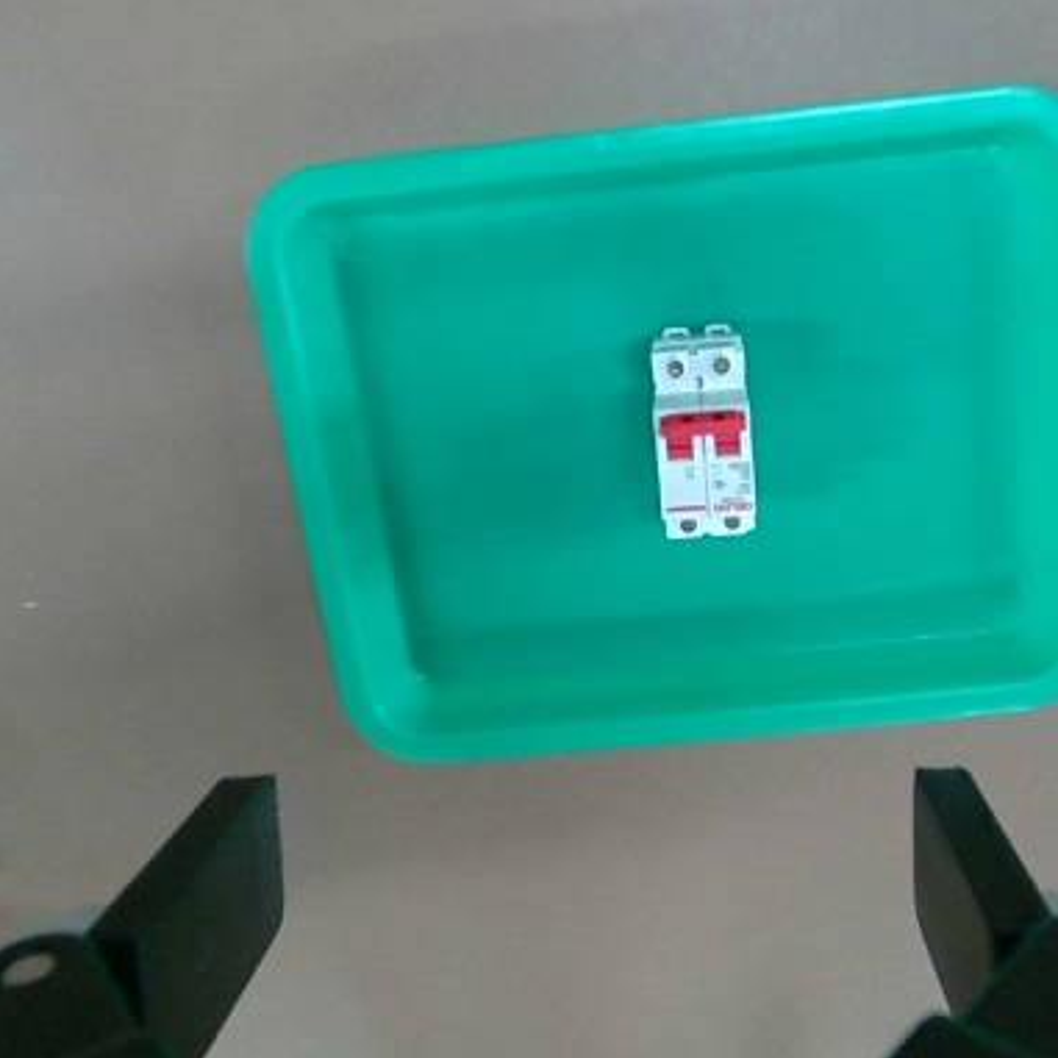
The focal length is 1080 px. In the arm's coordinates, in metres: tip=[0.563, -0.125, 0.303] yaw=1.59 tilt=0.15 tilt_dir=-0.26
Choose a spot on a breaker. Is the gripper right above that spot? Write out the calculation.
Breaker: at (701, 367)
Going straight down, the gripper lands at: (659, 381)
Gap right in the image ≈ 0.016 m
Gap up in the image ≈ 0.005 m
Image right, in the arm's axes = (cos(yaw), sin(yaw)) = (cos(1.59), sin(1.59)) = (-0.019, 1.000)
Image up, in the arm's axes = (-sin(yaw), cos(yaw)) = (-1.000, -0.019)
Move = gap right × image right + gap up × image up = 0.016 × (-0.019, 1.000) + 0.005 × (-1.000, -0.019) = (-0.005, 0.016) m
Target = tip + move = (0.563, -0.125) + (-0.005, 0.016) = (0.558, -0.109) m
Length of the move = √((-0.005)² + 0.016²) = 0.017 m
Lined up (within 0.02 m)? 0.017 < 0.02, so yes
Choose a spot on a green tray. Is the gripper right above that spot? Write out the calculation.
Green tray: at (467, 304)
Going straight down, the gripper lands at: (659, 381)
Gap right in the image ≈ -0.082 m
Gap up in the image ≈ 0.024 m
Image right, in the arm's axes = (cos(yaw), sin(yaw)) = (cos(1.59), sin(1.59)) = (-0.019, 1.000)
Image up, in the arm's axes = (-sin(yaw), cos(yaw)) = (-1.000, -0.019)
Move = gap right × image right + gap up × image up = -0.082 × (-0.019, 1.000) + 0.024 × (-1.000, -0.019) = (-0.022, -0.082) m
Target = tip + move = (0.563, -0.125) + (-0.022, -0.082) = (0.541, -0.207) m
Length of the move = √((-0.022)² + (-0.082)²) = 0.085 m
Lined up (within 0.02 m)? 0.085 ≥ 0.02, so no
